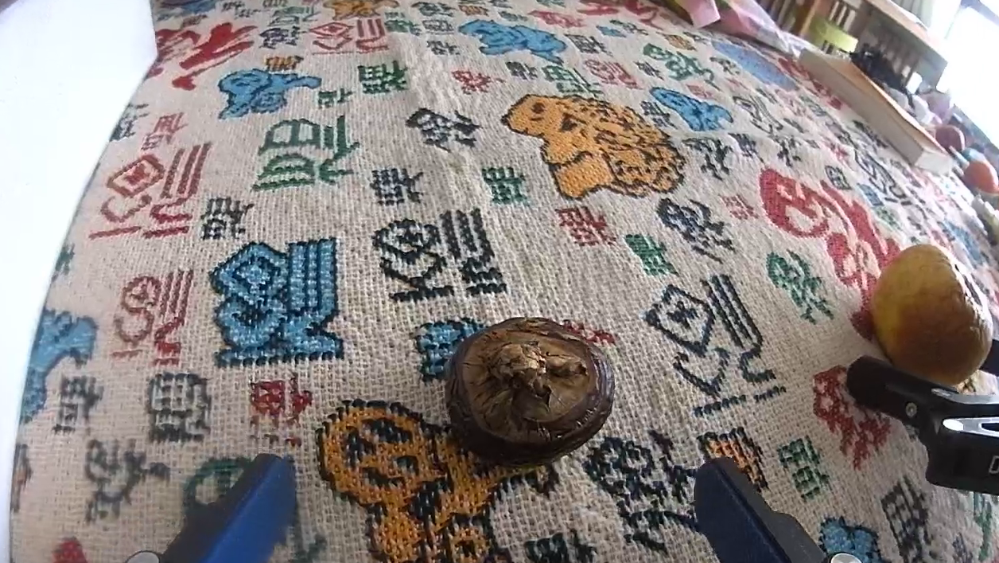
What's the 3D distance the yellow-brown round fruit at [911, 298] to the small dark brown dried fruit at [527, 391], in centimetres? 17.7 cm
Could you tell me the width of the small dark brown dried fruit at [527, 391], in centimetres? 4.1 cm
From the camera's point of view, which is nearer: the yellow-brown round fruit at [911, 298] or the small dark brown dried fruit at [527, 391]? the small dark brown dried fruit
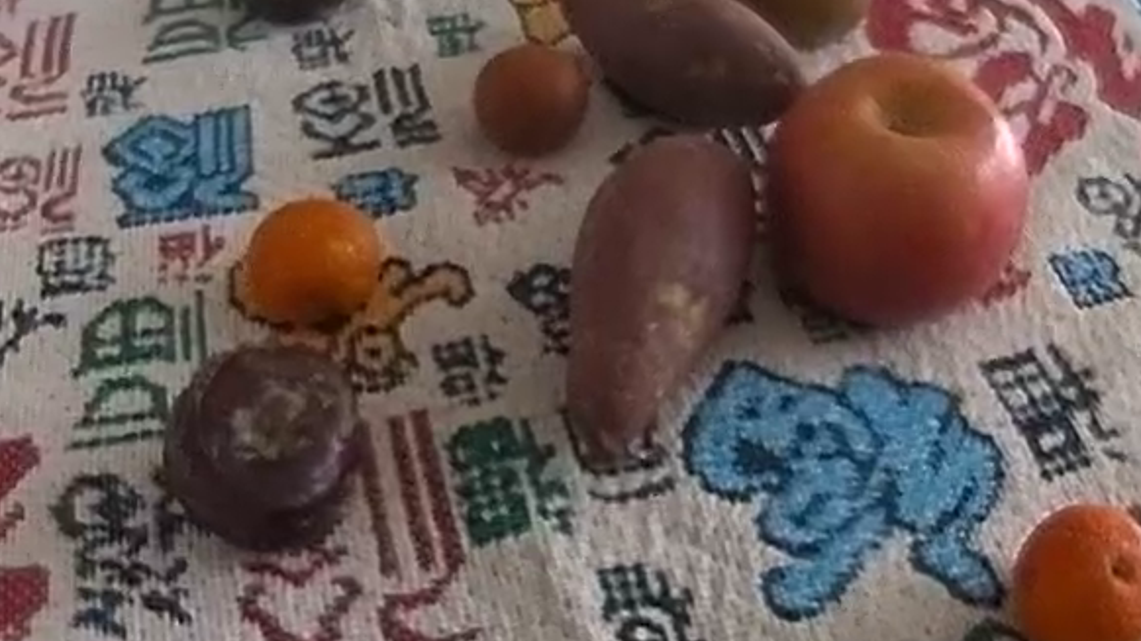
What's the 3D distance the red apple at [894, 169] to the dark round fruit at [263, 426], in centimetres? 15.2 cm
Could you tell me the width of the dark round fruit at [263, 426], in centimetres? 4.0 cm
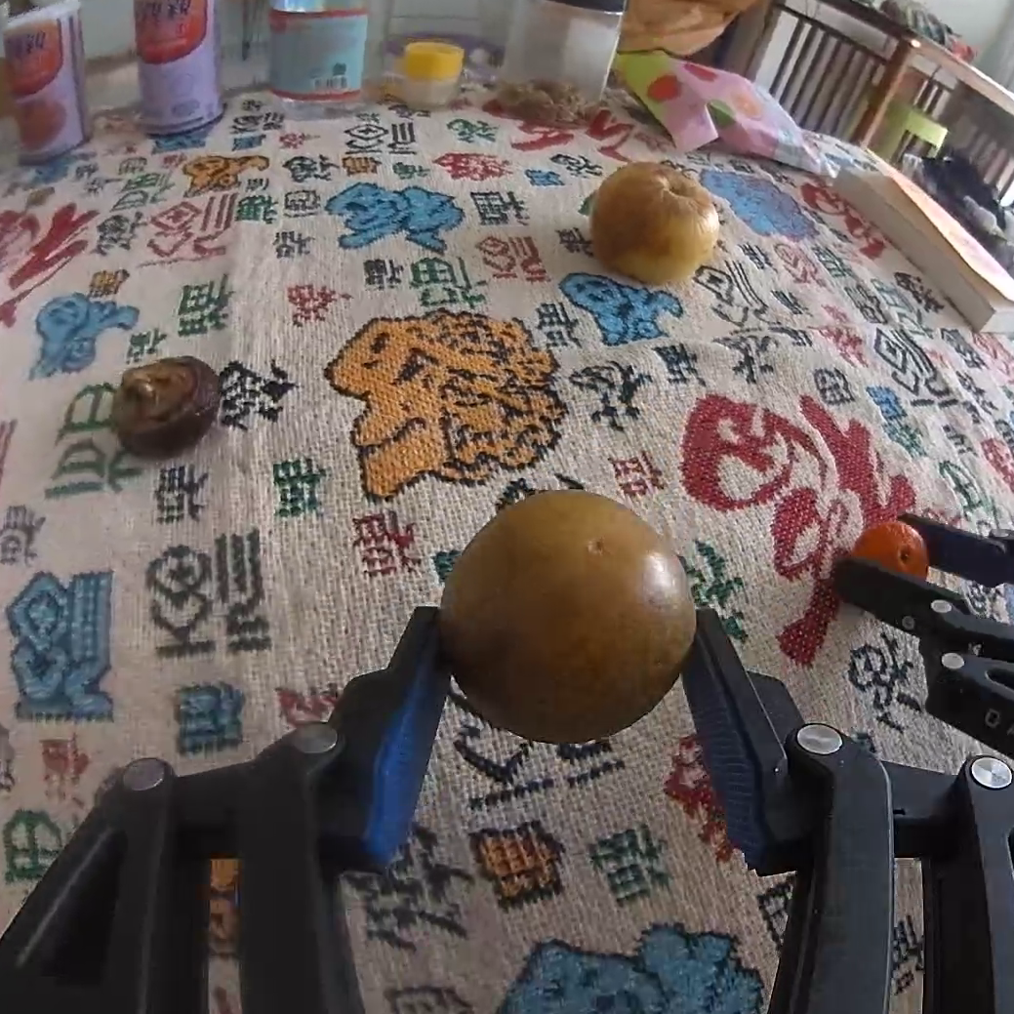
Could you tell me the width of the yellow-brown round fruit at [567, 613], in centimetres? 4.8 cm
